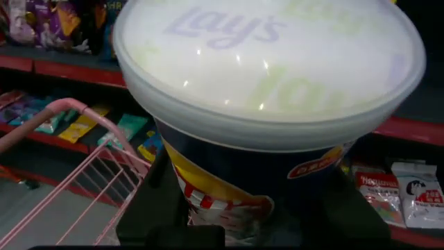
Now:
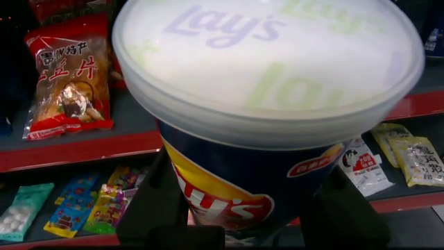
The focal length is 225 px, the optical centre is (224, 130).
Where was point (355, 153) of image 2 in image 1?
[423, 185]
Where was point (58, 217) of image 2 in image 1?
[147, 144]
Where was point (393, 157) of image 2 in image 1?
out of view
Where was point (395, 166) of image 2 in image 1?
out of view
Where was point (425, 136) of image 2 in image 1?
out of view
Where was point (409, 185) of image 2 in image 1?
out of view
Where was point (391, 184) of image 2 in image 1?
out of view
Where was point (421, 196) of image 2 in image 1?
out of view
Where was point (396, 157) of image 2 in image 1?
out of view
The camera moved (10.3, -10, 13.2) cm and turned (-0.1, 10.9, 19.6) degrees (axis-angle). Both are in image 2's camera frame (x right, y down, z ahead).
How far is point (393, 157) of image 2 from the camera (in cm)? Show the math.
In image 1: out of view, so can't triangulate
Estimated depth ≈ 76.8 cm
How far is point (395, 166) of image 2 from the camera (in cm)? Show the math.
In image 1: out of view, so can't triangulate
Estimated depth ≈ 75.3 cm
